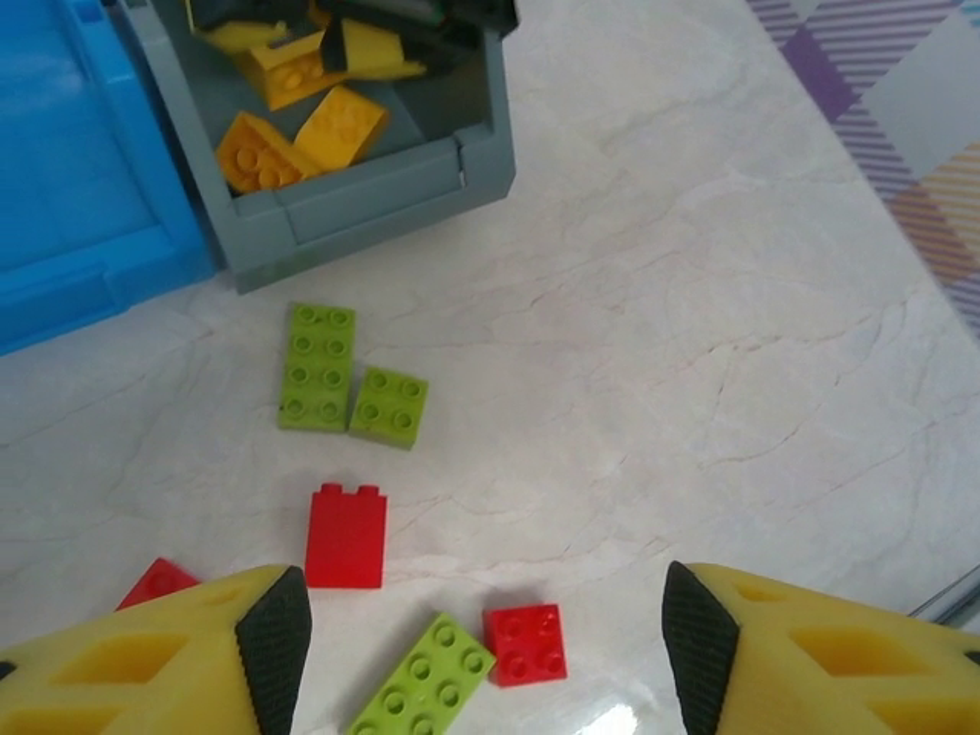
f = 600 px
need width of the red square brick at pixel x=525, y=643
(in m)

Roughly 0.033 m.

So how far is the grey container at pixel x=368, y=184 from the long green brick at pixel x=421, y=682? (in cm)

It's about 21.8 cm.

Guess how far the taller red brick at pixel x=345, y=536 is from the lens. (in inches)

The depth is 9.8 in.

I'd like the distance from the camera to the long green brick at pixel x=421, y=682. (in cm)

About 24.4 cm from the camera.

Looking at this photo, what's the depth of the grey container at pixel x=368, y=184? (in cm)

Maybe 27.8 cm.

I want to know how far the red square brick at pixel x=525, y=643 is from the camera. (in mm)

Approximately 263 mm.

